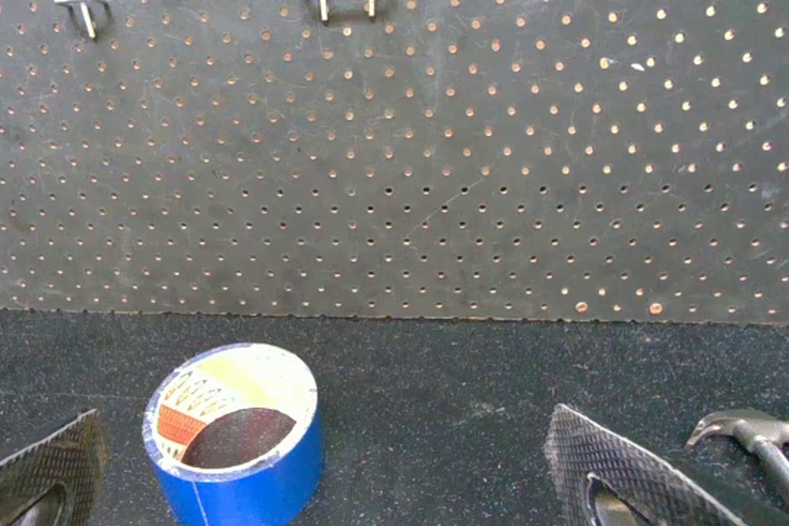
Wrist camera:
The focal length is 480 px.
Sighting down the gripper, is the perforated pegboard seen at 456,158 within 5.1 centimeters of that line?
No
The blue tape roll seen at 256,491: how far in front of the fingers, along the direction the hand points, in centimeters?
6.1 centimeters
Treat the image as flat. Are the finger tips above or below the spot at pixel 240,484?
Above
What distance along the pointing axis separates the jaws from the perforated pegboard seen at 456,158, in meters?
0.245 meters
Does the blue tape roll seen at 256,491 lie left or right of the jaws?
Left
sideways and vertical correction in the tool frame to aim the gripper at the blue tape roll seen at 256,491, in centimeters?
Left by 3.1 centimeters, then down by 10.8 centimeters
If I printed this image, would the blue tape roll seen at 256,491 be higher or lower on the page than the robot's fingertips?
Lower
